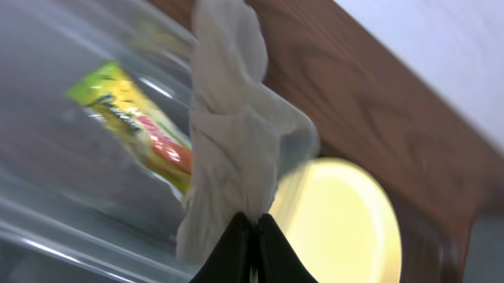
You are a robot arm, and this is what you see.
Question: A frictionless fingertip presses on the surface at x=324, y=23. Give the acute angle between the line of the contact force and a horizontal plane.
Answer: 90°.

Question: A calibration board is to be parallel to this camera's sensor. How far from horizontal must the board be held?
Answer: 25°.

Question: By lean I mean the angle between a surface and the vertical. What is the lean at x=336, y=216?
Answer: 86°.

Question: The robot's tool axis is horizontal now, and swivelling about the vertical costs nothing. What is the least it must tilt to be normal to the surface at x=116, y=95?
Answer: 85°.

